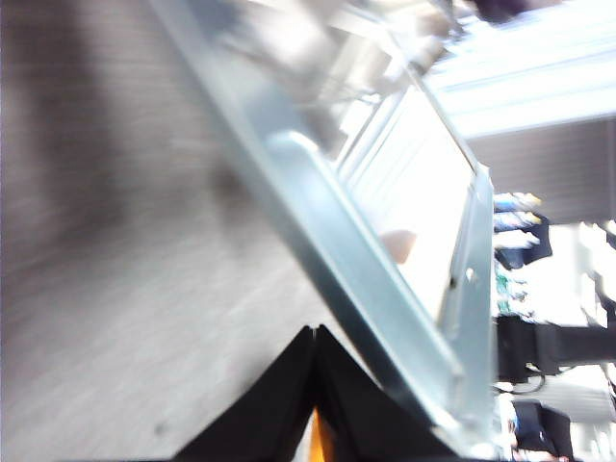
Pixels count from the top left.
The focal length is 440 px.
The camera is 118 mm above the table.
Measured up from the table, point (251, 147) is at 53 mm.
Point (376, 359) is 81 mm above the table.
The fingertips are 66 mm off the table.
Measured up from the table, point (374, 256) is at 79 mm.
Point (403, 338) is 87 mm above the table.
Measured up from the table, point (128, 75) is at 0 mm.
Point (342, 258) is 74 mm above the table.
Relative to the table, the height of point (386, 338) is 84 mm.
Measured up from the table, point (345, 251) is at 74 mm.
